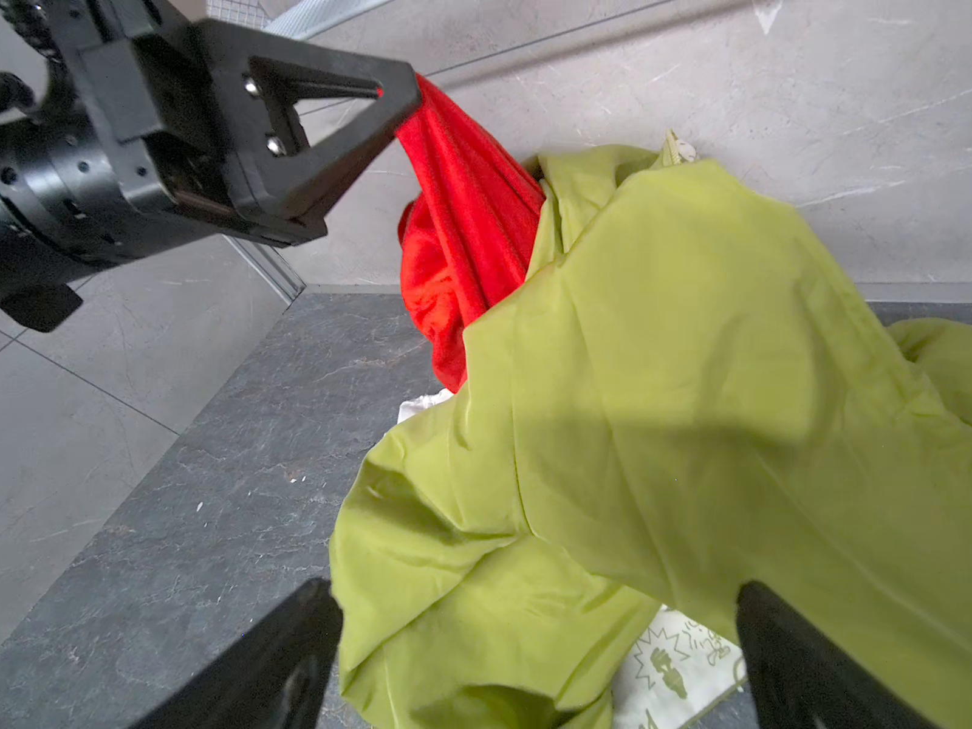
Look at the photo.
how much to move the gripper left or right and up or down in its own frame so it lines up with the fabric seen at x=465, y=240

Move the gripper 3.7 centimeters to the left and 4.3 centimeters up.

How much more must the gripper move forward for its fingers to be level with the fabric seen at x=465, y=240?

Still 16.7 centimeters.

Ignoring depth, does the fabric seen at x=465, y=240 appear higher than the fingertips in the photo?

Yes.

